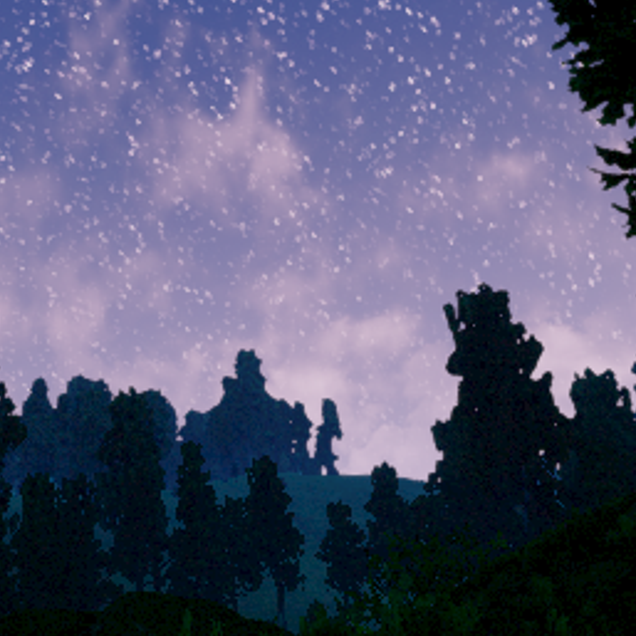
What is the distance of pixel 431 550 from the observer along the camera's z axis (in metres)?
51.5

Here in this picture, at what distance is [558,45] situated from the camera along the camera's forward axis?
19.3 meters

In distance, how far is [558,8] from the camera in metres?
19.3

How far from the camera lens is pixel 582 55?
64.0ft

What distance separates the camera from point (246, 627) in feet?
39.9
